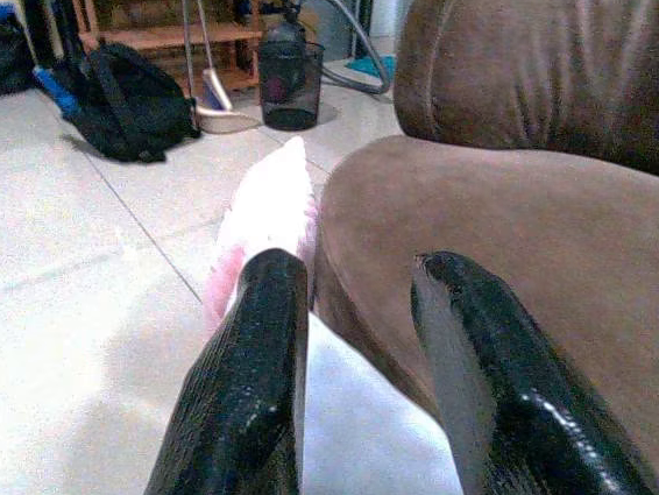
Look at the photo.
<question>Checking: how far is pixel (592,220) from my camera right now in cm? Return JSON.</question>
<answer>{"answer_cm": 46.6}</answer>
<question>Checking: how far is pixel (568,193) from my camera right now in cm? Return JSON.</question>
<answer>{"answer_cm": 51.4}</answer>
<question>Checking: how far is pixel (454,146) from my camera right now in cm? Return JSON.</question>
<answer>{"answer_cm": 66.6}</answer>
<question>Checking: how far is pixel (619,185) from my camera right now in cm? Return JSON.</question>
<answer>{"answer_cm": 56.1}</answer>
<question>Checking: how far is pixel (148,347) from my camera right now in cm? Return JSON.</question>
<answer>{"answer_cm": 84.3}</answer>
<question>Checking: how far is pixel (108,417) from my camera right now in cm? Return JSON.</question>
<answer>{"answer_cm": 73.0}</answer>
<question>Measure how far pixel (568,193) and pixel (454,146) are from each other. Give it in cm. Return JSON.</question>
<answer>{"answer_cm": 19.4}</answer>
